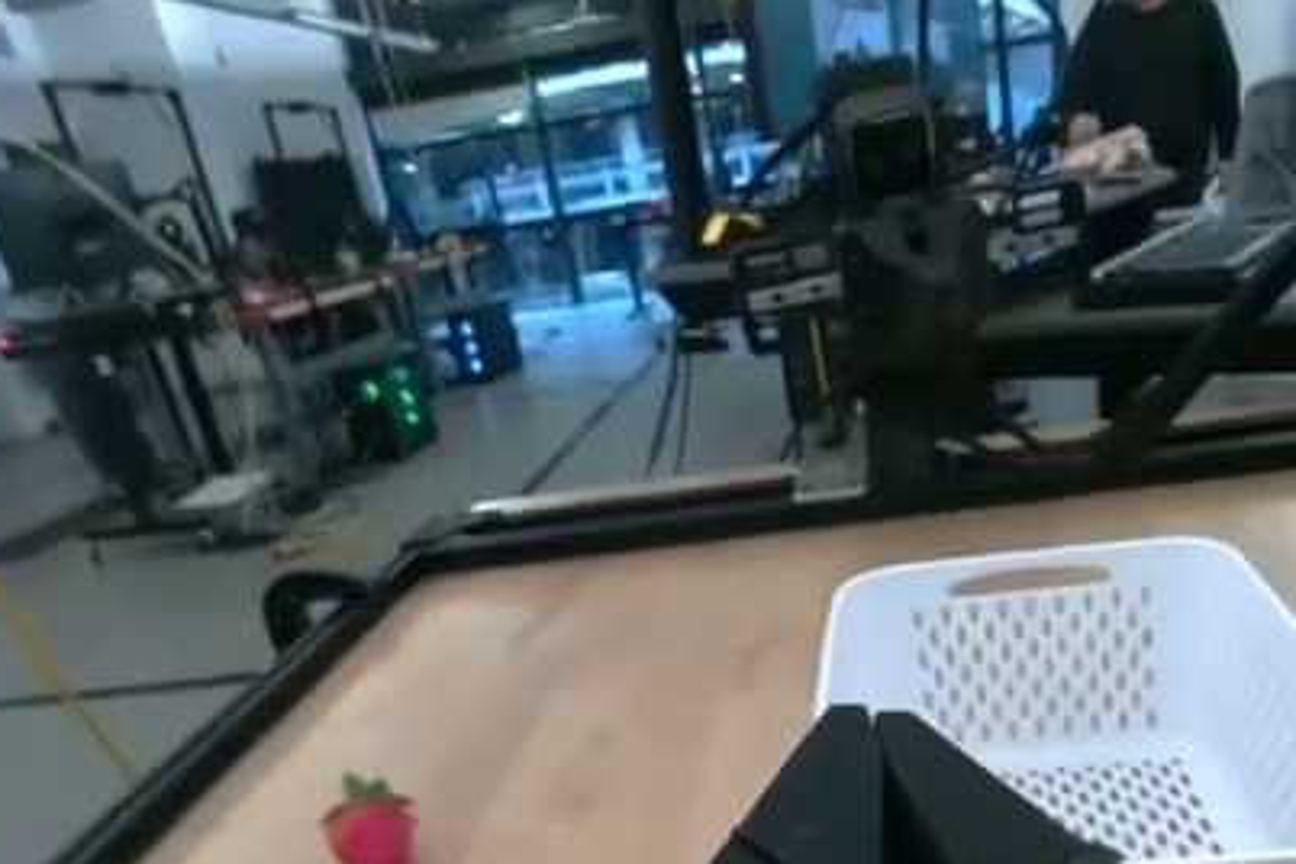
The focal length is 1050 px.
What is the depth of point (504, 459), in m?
3.619
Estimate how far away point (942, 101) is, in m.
0.532
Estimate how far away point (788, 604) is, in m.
0.599
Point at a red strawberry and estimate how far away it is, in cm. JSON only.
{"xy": [369, 820], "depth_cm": 40.1}
